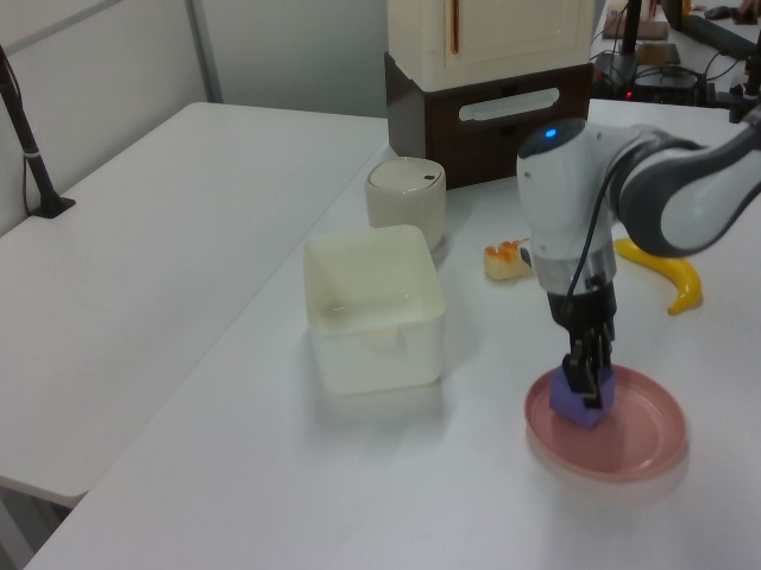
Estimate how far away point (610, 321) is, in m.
0.825
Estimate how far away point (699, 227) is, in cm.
66.1
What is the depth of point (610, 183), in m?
0.740
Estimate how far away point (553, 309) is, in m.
0.836
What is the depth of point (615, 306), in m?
0.829
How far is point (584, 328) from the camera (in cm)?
82.1
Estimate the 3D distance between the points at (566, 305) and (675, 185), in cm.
20.5
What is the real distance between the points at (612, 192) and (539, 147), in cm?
8.8
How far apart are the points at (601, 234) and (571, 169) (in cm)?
9.0
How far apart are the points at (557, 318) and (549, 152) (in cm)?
21.1
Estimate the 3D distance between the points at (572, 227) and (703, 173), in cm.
14.0
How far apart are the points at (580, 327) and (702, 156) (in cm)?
23.8
